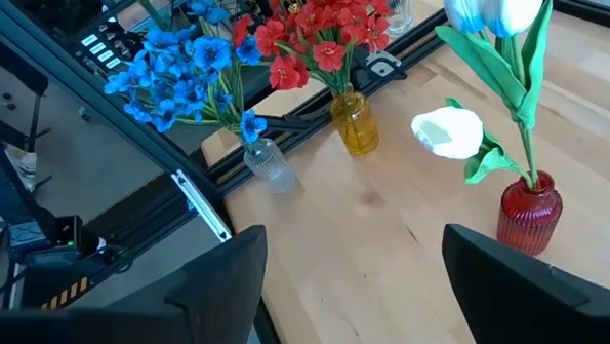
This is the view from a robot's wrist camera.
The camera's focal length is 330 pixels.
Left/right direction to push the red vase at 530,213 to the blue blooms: left.
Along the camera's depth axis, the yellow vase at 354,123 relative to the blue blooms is farther.
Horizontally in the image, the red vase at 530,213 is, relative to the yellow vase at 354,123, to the right.
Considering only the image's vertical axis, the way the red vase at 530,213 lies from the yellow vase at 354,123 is down.
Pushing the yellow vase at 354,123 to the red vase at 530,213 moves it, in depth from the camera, closer
